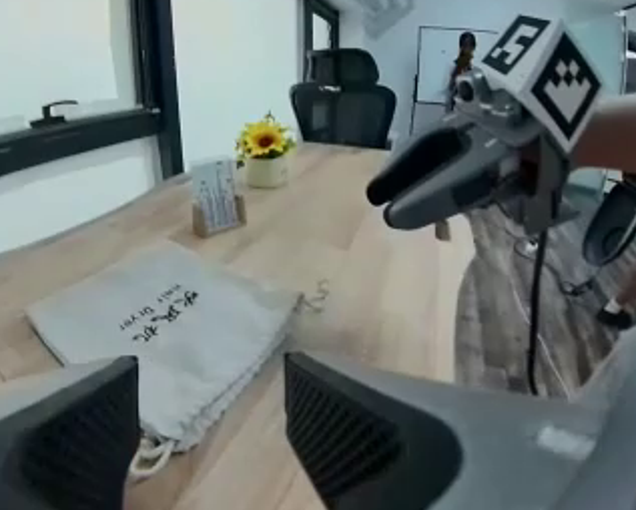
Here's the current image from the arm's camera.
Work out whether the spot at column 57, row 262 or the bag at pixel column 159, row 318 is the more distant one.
the spot at column 57, row 262
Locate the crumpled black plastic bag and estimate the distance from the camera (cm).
I can't see the crumpled black plastic bag here.
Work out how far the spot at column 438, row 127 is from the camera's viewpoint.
25.9 cm
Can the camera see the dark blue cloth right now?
no
